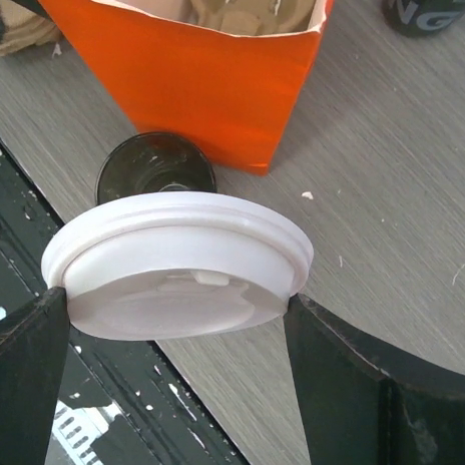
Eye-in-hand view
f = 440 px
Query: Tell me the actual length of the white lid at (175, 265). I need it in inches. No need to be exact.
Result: Around 3 inches long.
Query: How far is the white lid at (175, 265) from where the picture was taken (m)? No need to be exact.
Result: I'd estimate 0.12 metres.
